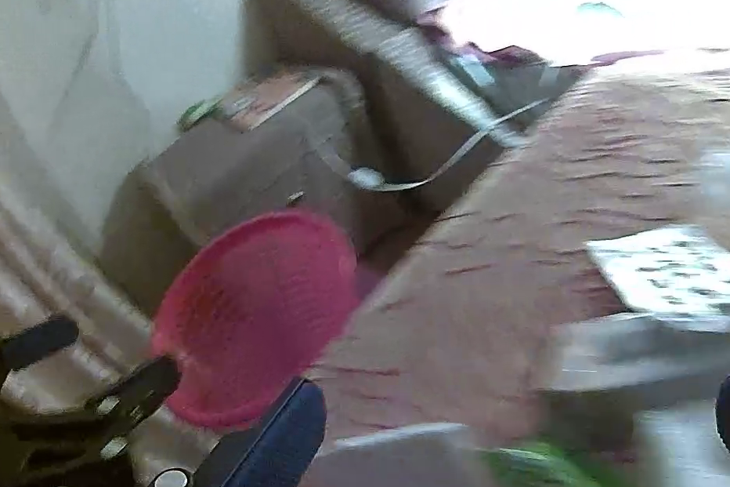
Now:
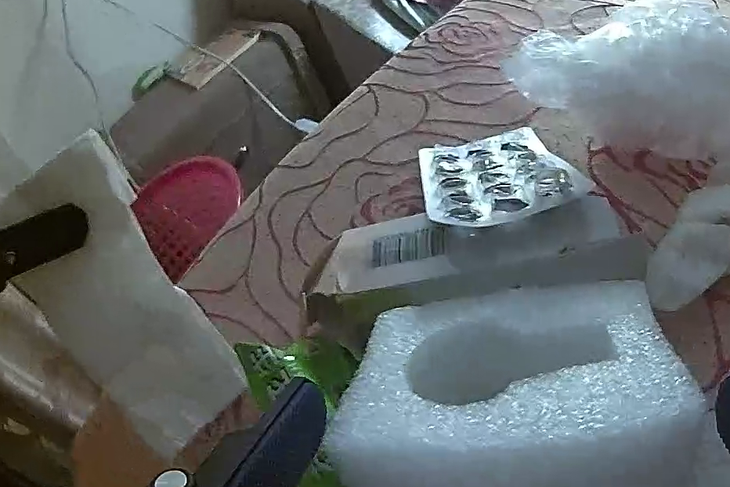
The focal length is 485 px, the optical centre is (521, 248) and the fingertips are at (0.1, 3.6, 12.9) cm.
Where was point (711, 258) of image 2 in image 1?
out of view
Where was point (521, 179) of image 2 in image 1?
[719, 282]
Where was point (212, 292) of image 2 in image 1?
[381, 374]
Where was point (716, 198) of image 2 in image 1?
out of view
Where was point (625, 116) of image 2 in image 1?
out of view
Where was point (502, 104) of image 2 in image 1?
[654, 198]
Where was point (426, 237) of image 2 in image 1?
[647, 337]
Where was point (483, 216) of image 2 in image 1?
[705, 320]
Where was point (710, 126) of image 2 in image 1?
out of view
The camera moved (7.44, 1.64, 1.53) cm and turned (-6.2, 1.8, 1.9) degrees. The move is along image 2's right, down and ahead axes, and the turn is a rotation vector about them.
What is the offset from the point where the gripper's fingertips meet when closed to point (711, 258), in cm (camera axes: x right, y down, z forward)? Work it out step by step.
Match in image 1: out of view, so can't triangulate
Depth by eye: about 15.2 cm
Right of the camera: about 6.3 cm
Down from the camera: about 0.3 cm
From the fingertips = (right, down, depth) - fingertips = (6.3, 0.3, 15.2) - (0.1, 3.6, 12.9) = (6.2, -3.3, 2.3) cm
Between the fingers? no
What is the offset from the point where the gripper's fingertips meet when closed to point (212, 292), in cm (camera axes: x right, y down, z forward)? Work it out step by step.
Match in image 1: (381, 374)
Lens distortion: too large to triangulate
Depth by eye: about 19.9 cm
Right of the camera: about -14.9 cm
Down from the camera: about 2.1 cm
From the fingertips = (right, down, depth) - fingertips = (-14.9, 2.1, 19.9) - (0.1, 3.6, 12.9) = (-15.0, -1.5, 7.0) cm
Between the fingers? no
